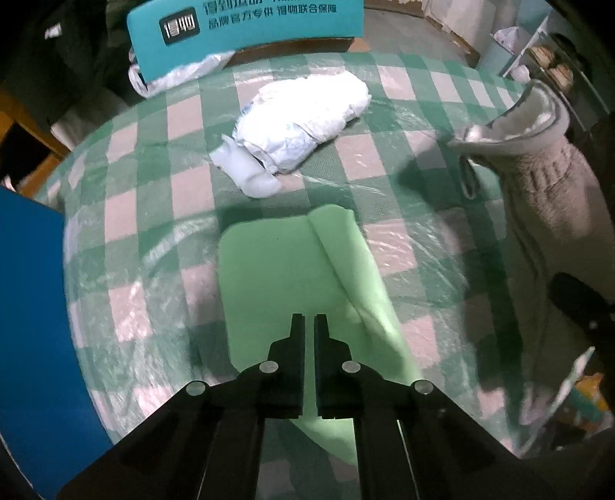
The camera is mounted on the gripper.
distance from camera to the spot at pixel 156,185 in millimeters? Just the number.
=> 136
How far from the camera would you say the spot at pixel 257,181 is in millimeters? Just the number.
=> 135
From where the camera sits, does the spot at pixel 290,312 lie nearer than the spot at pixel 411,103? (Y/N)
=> Y
